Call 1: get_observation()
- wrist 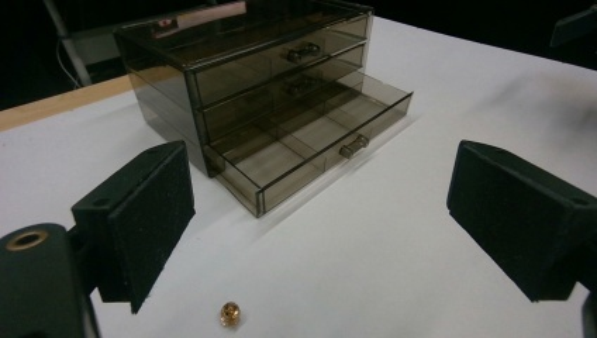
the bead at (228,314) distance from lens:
18.4 centimetres
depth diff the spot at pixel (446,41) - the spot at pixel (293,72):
26.2 centimetres
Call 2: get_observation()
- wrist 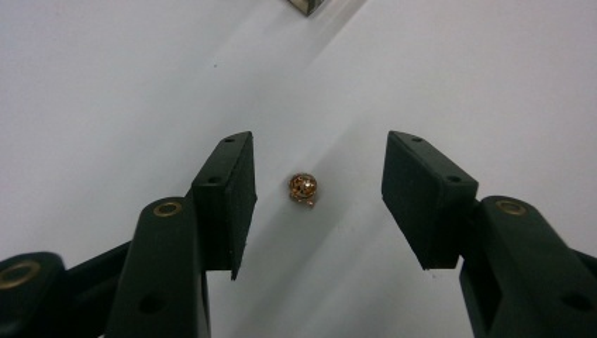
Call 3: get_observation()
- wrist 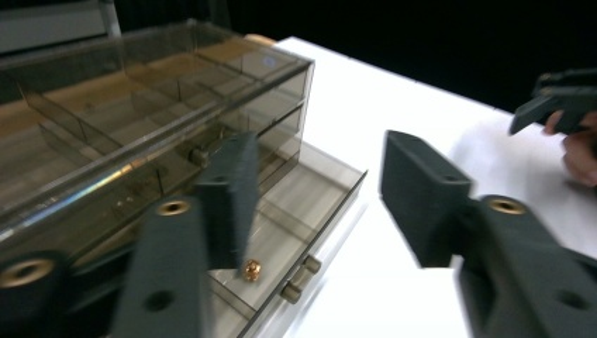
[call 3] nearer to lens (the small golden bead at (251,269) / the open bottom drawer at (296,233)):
The small golden bead
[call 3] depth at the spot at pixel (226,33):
27.0 centimetres
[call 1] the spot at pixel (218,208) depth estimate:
25.7 centimetres
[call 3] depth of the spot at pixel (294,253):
23.0 centimetres
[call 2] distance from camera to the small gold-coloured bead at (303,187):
12.7 centimetres
